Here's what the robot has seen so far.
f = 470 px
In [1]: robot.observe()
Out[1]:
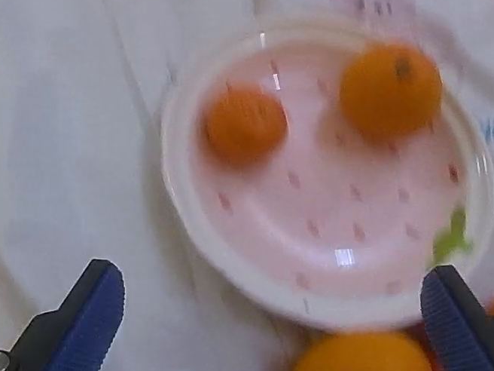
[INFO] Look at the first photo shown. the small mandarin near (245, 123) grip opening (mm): 47
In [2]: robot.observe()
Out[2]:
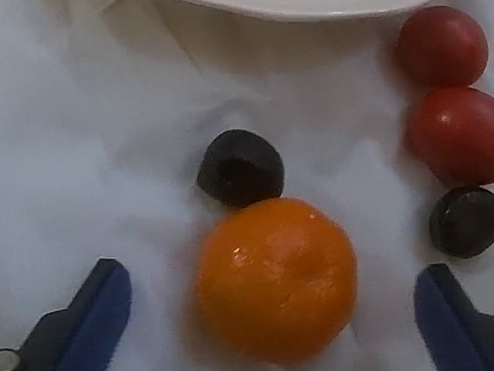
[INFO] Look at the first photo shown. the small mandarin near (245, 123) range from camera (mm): 239
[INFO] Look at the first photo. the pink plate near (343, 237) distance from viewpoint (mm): 254
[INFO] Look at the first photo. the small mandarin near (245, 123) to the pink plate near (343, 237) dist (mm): 84
